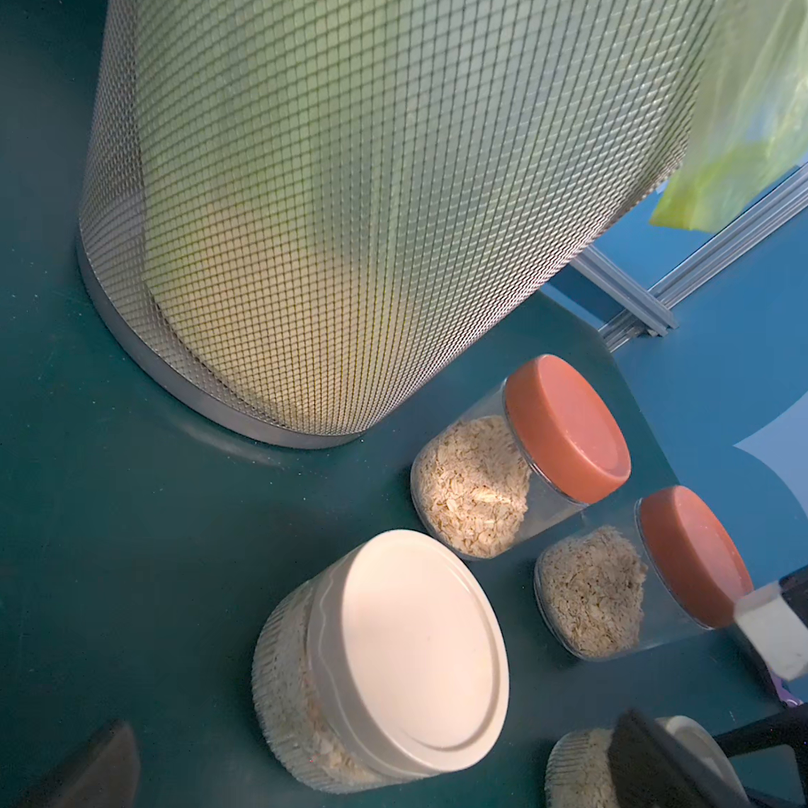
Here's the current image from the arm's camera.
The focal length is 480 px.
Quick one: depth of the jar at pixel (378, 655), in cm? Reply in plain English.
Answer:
The distance from the camera to the jar at pixel (378, 655) is 15.0 cm.
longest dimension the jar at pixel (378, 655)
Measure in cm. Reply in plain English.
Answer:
The longest measurement of the jar at pixel (378, 655) is around 9.7 cm.
